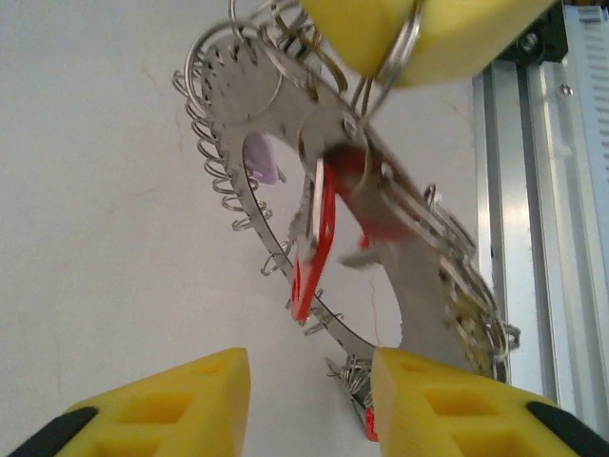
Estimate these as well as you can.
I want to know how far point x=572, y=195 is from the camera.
27.3 cm

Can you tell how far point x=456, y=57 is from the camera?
5.9 cm

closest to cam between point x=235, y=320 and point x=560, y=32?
Point x=235, y=320

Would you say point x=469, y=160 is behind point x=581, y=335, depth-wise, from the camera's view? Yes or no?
Yes

